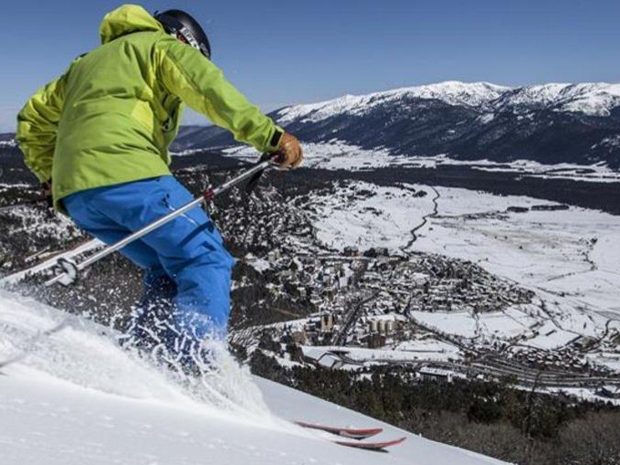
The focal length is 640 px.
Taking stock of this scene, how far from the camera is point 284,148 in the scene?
3794mm

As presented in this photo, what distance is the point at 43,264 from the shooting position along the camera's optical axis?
12.6 ft

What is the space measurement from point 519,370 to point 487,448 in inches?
1450

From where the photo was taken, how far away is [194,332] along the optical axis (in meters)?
3.74

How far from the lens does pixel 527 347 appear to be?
6346cm

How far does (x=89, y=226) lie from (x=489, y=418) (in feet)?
87.4

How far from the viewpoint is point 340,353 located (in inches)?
2236

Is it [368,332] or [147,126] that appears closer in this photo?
[147,126]

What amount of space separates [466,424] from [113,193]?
81.4 ft

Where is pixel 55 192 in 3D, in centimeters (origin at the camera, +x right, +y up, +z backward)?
(-145, 23, -375)

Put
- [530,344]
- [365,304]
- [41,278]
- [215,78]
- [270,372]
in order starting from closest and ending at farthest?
[215,78] → [41,278] → [270,372] → [530,344] → [365,304]

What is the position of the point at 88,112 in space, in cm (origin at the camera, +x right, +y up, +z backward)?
(-122, 66, -360)

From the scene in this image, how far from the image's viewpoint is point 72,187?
363 centimetres

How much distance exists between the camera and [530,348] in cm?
6338

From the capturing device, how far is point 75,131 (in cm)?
363

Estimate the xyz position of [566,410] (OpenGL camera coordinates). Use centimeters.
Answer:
(1320, -915, -3255)

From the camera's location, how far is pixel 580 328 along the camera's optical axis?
231 ft

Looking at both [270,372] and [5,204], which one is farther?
[270,372]

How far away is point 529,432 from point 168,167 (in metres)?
26.9

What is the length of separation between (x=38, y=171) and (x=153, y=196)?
1.39 metres

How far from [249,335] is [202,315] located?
38974 mm

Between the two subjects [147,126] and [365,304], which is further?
[365,304]

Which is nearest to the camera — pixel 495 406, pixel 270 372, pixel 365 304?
pixel 270 372
